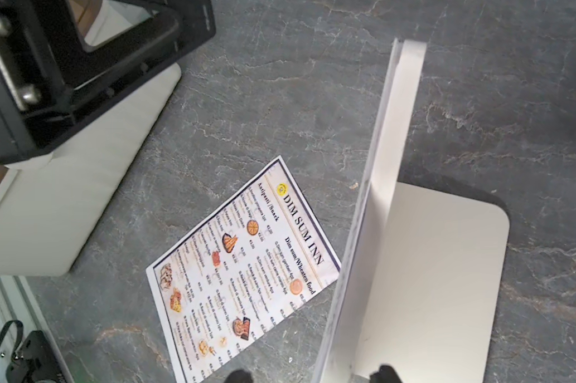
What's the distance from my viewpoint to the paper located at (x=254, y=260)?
38.8 cm

